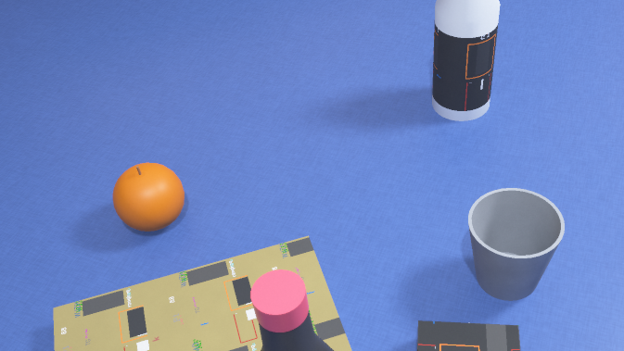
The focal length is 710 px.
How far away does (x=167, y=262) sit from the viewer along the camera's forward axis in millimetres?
705

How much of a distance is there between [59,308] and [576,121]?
57.8 centimetres

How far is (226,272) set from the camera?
0.656 metres

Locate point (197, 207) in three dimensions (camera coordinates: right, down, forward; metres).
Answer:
(-0.122, 0.035, 0.755)

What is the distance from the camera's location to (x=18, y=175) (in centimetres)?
82.0

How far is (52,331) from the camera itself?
2.164 feet

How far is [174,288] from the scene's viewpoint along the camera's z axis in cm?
64.9

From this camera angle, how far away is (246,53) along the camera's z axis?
0.952m

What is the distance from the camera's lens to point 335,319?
0.607 meters

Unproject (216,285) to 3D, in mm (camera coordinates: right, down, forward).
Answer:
(-87, 101, 646)

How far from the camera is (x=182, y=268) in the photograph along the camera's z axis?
698 millimetres

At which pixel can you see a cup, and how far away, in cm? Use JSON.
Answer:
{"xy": [515, 234], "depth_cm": 65.2}
